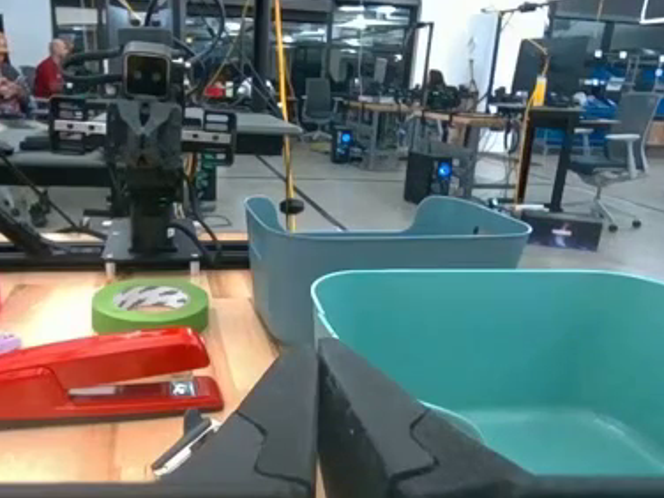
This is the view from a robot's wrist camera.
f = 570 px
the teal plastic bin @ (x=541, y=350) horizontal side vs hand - right
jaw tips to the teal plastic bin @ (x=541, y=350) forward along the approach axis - 30.1 centimetres
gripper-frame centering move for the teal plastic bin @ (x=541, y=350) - right 20.7 centimetres, down 16.5 centimetres
